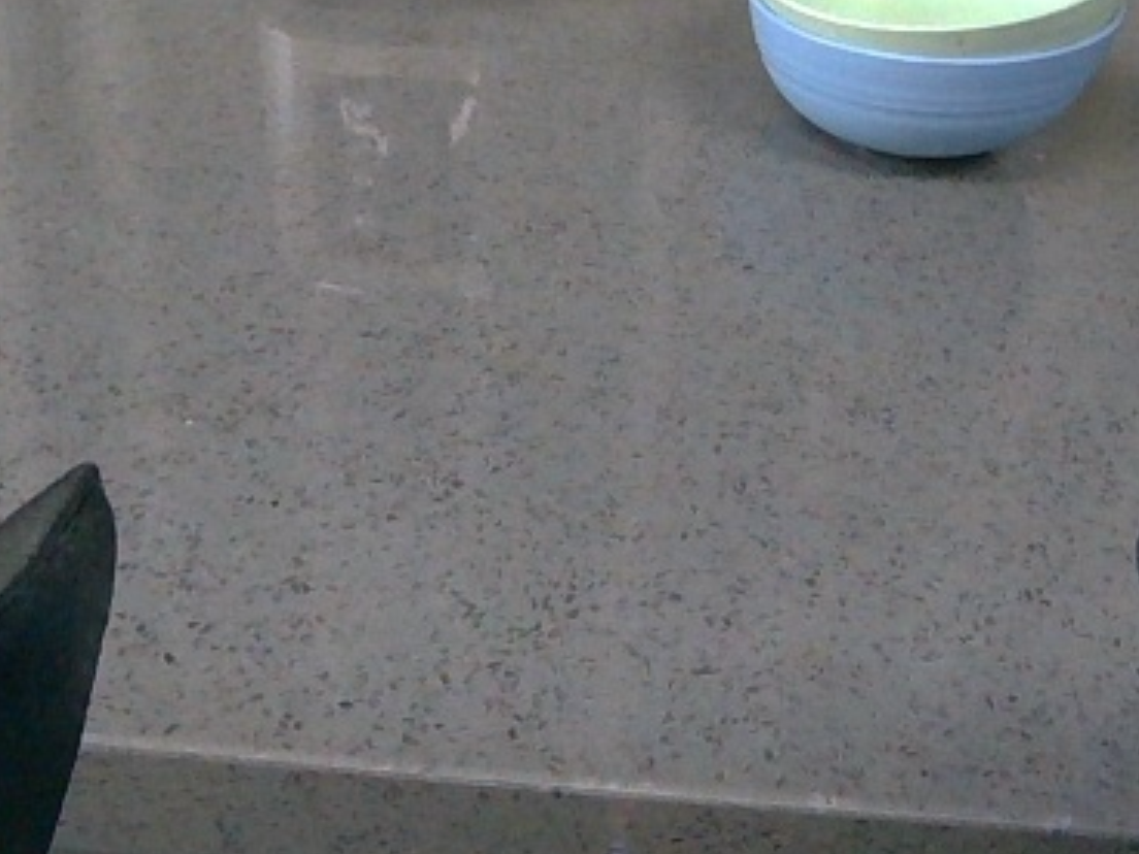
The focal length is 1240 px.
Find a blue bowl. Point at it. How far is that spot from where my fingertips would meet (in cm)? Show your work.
Where the fingertips would meet: pixel (609, 513), depth ≈ 10.2 cm
Blue bowl: pixel (877, 97), depth ≈ 42.7 cm
Ahead = object depth − fingertip depth = 42.7 − 10.2 = 32.5 cm
Right of the fingertips ≈ 12.1 cm
Down from the fingertips ≈ -7.5 cm
Straight-line distance = √(ahead² + right² + down²) = √(32.5² + 12.1² + (-7.5)²) = 35.5 cm
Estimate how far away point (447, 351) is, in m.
0.354
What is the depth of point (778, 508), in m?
0.304
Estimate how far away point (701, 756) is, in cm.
24.5
